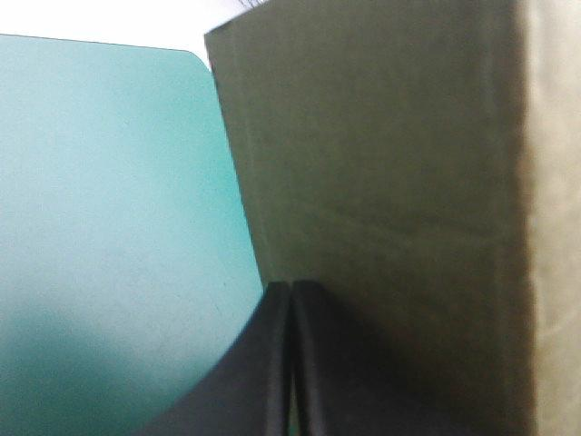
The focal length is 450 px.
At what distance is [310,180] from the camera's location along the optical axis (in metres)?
0.104

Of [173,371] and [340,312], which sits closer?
[340,312]

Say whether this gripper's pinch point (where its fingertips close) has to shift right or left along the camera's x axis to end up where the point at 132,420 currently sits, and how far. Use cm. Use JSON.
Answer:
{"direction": "left", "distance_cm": 12.3}

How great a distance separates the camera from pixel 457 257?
72 millimetres

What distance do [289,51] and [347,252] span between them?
4.5 cm

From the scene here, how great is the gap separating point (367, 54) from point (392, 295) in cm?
4.7

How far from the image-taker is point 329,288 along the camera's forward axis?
112 mm

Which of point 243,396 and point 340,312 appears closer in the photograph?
point 243,396

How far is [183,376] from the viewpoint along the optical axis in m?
0.410

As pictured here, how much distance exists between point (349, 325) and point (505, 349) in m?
0.044

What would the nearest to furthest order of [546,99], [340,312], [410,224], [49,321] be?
1. [546,99]
2. [410,224]
3. [340,312]
4. [49,321]

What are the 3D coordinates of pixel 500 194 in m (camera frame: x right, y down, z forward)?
(0.029, 0.000, 0.062)

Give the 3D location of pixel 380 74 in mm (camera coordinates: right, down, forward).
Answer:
(15, -20, 74)

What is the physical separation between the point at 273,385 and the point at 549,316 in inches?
1.69

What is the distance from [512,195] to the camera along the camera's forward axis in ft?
0.201

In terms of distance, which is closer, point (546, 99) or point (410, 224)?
point (546, 99)

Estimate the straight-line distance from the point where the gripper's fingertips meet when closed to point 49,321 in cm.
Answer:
30.1

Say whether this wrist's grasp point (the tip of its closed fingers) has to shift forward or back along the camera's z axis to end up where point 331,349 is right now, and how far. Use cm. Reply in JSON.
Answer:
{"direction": "back", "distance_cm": 3.7}

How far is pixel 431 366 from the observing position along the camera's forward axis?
87 mm

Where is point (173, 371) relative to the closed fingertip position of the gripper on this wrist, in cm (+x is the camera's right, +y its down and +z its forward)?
(-10.3, 12.7, 28.5)

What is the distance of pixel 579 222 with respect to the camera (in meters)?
0.065

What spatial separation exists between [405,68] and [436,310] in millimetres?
42

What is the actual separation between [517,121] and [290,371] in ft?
0.232

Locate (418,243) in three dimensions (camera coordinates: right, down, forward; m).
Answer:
(0.023, 0.008, 0.079)

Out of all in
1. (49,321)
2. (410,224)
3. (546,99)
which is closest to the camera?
(546,99)

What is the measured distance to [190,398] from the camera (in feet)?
0.225

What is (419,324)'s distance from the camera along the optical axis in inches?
3.38
